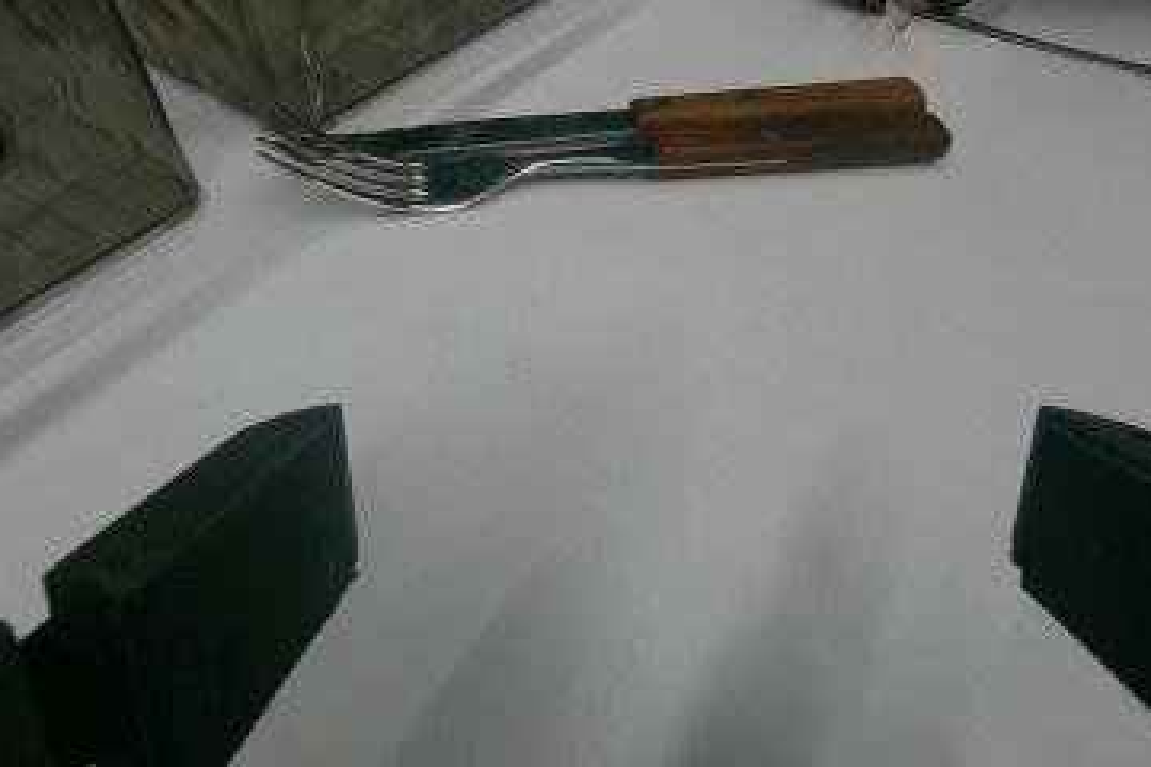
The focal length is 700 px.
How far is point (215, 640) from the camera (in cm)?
6.5
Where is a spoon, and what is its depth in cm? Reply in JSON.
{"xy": [1130, 68], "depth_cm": 28.2}
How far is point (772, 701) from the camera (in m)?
0.124
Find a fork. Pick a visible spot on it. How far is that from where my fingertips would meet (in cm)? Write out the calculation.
Where the fingertips would meet: pixel (679, 429), depth ≈ 11.4 cm
Fork: pixel (430, 183), depth ≈ 19.5 cm
Forward = object depth − fingertip depth = 19.5 − 11.4 = 8.1 cm
Right of the fingertips ≈ -6.3 cm
Down from the fingertips ≈ -6.4 cm
Straight-line distance = √(forward² + right² + down²) = √(8.1² + (-6.3)² + (-6.4)²) = 12.1 cm
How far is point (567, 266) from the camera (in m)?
0.185
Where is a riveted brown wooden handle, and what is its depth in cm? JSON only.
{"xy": [890, 94], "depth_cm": 22.4}
